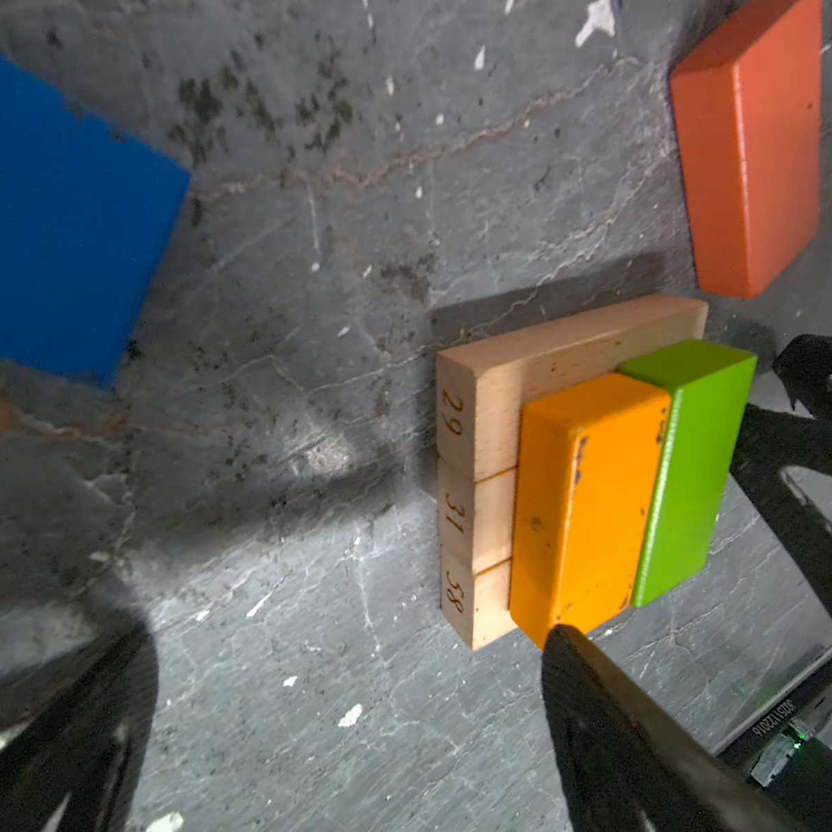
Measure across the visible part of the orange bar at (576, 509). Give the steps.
True size ≈ 3.1 cm
Endpoints: (516, 499), (645, 522)
Size in the image = sqrt((645 - 516)^2 + (522 - 499)^2) = 131 px
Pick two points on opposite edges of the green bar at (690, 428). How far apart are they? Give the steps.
True size ≈ 6.0 cm
Endpoints: (685, 340), (699, 570)
Size in the image = sqrt((699 - 685)^2 + (570 - 340)^2) = 230 px
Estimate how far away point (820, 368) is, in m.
0.16
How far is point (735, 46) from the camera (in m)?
0.10
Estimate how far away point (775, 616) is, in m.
0.27
